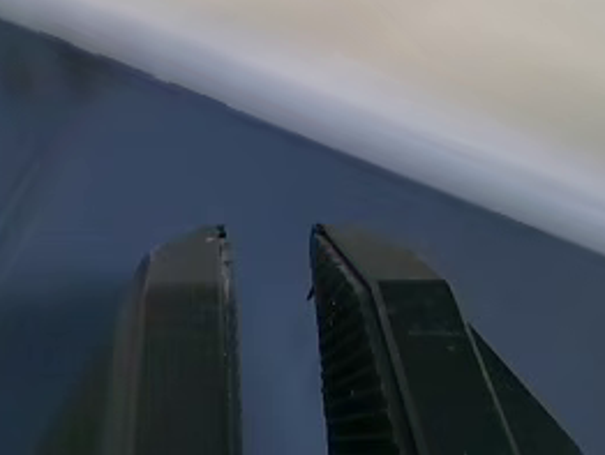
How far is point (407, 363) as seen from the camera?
71mm

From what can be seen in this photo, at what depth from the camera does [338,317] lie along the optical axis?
0.277 ft

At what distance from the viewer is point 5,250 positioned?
5.84 inches

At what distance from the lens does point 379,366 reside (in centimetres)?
7.1

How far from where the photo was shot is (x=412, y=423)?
0.07m
